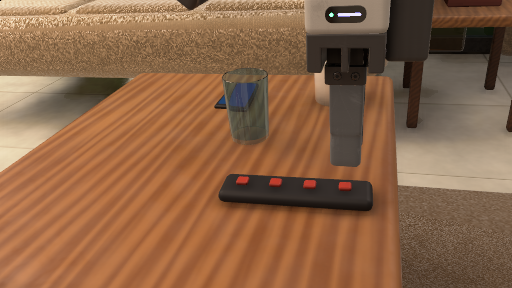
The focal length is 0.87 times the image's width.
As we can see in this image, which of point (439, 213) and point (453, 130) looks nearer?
point (439, 213)

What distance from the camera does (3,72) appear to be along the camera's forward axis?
76.27 inches

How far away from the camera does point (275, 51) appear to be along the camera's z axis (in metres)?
1.551

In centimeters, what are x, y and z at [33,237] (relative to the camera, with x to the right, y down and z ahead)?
(-27.7, 11.6, 55.5)

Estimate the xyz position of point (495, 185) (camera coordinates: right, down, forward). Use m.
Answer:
(0.738, 0.128, 1.374)

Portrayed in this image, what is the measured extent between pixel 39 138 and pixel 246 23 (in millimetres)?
1050

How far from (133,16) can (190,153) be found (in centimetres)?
114.2

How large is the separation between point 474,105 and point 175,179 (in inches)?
64.93

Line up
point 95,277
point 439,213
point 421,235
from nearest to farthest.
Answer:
point 95,277 < point 421,235 < point 439,213

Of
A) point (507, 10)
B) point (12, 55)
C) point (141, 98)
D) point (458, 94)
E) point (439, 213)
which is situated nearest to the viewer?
point (141, 98)

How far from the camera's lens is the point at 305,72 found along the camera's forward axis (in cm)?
157.6

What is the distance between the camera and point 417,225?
120.4cm

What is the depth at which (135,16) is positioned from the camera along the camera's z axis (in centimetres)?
168.4

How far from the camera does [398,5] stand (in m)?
0.220

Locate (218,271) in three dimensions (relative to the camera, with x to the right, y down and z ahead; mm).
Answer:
(-40, 137, 479)

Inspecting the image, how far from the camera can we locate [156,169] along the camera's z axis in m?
0.684

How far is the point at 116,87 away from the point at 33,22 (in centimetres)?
69.3

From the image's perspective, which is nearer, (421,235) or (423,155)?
(421,235)

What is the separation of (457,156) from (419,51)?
1.454 m

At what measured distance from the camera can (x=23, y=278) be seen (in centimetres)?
49.1

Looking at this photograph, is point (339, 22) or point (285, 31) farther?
point (285, 31)

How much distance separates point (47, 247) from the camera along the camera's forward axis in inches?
21.08

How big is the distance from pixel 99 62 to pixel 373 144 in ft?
4.467
